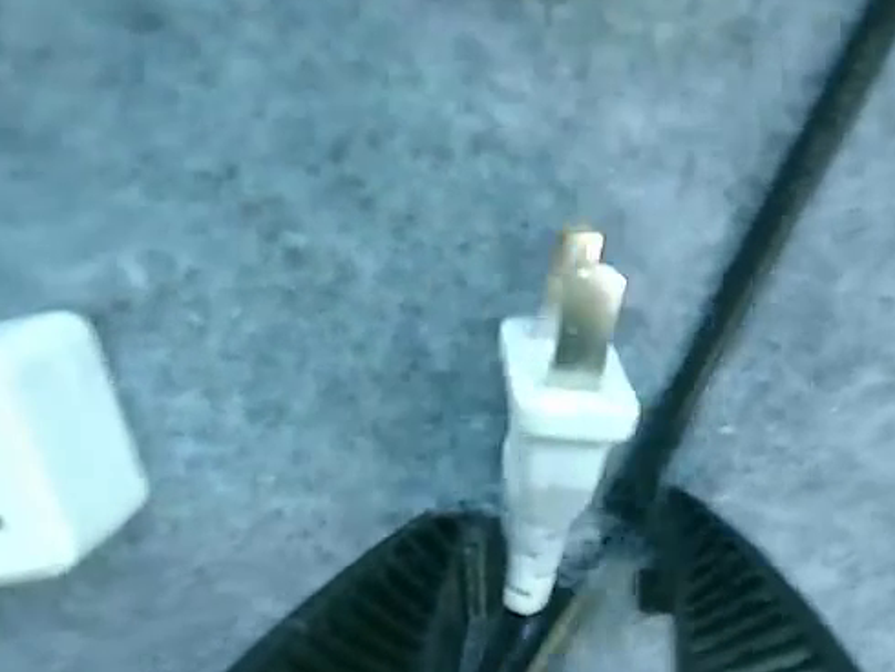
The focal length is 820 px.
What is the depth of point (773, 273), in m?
0.112
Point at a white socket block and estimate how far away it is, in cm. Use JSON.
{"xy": [39, 455], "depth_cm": 10.4}
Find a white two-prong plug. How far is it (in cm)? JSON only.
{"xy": [565, 388], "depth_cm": 10.2}
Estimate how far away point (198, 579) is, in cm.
13.1
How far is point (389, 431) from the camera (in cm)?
12.1
